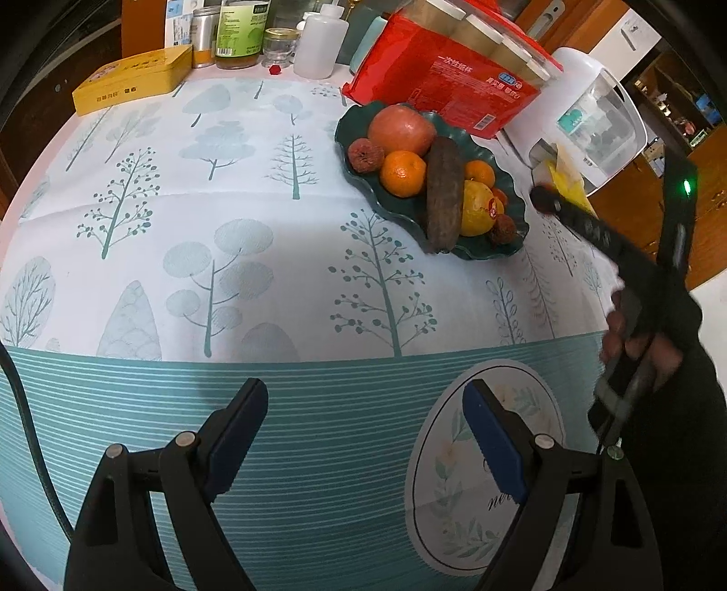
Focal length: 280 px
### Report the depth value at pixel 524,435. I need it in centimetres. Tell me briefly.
Looking through the camera, pixel 524,435 is about 7.3 cm away.

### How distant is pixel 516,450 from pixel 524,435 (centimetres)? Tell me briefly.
Pixel 516,450 lies at a distance from pixel 524,435 of about 0.9 cm.

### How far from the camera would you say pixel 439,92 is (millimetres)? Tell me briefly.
From where the picture was taken, pixel 439,92 is about 283 mm away.

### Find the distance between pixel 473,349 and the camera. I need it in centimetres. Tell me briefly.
The depth of pixel 473,349 is 22.0 cm.

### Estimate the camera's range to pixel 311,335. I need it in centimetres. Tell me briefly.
Seen from the camera, pixel 311,335 lies at a depth of 18.1 cm.

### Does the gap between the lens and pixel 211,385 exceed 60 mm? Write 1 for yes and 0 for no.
1

